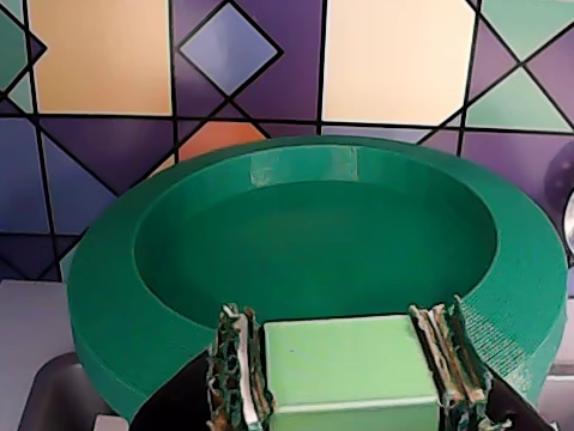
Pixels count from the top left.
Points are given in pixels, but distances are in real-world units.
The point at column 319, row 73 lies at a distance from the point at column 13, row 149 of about 13.0 cm.
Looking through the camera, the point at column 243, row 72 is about 30.3 cm away.
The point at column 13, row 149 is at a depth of 32.5 cm.
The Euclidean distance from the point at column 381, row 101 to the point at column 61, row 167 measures 13.4 cm.
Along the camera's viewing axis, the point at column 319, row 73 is 30.2 cm out.
